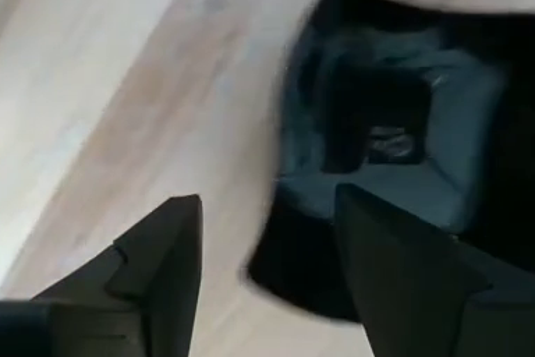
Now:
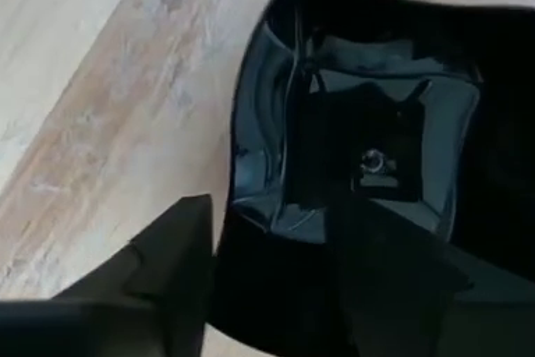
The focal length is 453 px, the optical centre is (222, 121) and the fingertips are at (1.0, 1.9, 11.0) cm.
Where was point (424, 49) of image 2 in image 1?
[449, 46]
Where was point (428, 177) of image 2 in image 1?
[450, 161]
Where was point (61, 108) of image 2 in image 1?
[117, 100]
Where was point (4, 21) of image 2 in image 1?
[66, 23]
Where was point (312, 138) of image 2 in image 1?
[345, 125]
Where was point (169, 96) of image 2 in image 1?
[214, 88]
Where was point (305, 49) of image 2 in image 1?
[339, 50]
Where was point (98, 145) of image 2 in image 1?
[150, 132]
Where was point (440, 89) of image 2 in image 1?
[463, 82]
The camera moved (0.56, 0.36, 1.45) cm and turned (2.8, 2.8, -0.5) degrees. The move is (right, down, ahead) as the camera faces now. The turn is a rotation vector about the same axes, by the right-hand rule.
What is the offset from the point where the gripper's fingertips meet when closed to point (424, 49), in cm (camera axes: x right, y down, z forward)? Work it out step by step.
Same point in image 1: (449, 46)
Lens distortion: small
Corrected for the turn = (449, 46) rotated by (-2.8, -2.8, 0.5) degrees = (421, 72)
Parallax in y = 72 - 49 = 23 px
Pixels from centre = 72 - 121 = -49 px
Depth = (focal length * move down - pixels from centre * move ahead) / parallax = (453 * 0.36 - (-49) * 1.45) / 23 = (163.08 - (-71.05)) / 23 = 234.13 / 23 = 10.2 cm
Right of the camera = (x - centre x) * depth / focal length = (424 - 222) * 10.2 / 453 = 4.5 cm
Down from the camera = (y - centre y) * depth / focal length = (49 - 121) * 10.2 / 453 = -1.6 cm
Offset = (right, down, depth) - fingertips = (4.5, -1.6, 10.2) - (1.0, 1.9, 11.0) = (3.5, -3.5, -0.8) cm
If I closed now, would that point be between the fingertips? no
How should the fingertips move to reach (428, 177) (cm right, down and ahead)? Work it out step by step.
Same point in image 1: (450, 161)
Lens distortion: small
Corrected for the turn = (450, 161) rotated by (-2.8, -2.8, 0.5) degrees = (424, 184)
Parallax in y = 184 - 177 = 7 px, too small to triangulate
Estimated depth ~ 11.3 cm
Right of the camera = (x - centre x) * depth / focal length = (428 - 222) * 11.3 / 453 = 5.1 cm
Down from the camera = (y - centre y) * depth / focal length = (177 - 121) * 11.3 / 453 = 1.4 cm
Offset = (right, down, depth) - fingertips = (5.1, 1.4, 11.3) - (1.0, 1.9, 11.0) = (4.1, -0.5, 0.3) cm
If I closed now, would that point be between the fingertips? maybe
